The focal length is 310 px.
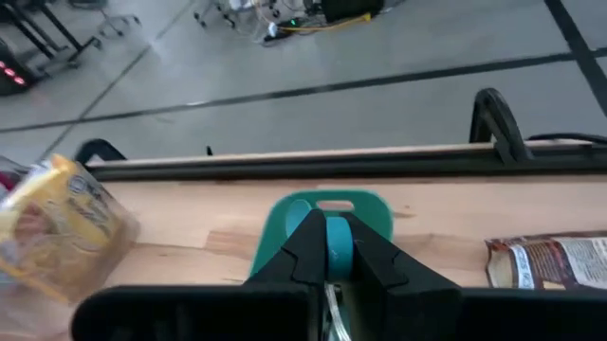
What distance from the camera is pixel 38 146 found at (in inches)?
106.70

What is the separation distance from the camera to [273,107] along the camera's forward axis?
2017mm

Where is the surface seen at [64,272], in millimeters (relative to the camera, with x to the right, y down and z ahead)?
(-245, 102, 311)

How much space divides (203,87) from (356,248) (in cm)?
265.9

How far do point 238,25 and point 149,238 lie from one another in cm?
322.3

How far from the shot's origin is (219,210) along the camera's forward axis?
370 mm

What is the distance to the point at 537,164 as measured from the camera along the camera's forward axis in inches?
10.55

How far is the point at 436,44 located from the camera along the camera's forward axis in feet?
6.39

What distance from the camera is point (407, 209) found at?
0.30 metres

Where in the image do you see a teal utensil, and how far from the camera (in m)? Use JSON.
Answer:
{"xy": [338, 236], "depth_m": 0.085}

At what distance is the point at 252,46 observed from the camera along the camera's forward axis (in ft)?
8.98

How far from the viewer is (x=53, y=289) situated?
1.012 ft

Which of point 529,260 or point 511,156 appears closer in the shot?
point 529,260

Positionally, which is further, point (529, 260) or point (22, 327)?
point (22, 327)

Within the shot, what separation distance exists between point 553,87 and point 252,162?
167.4cm

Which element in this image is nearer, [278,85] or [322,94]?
[322,94]

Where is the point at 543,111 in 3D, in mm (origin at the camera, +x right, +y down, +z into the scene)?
(1076, -274, 1366)

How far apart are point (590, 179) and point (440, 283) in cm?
30.1
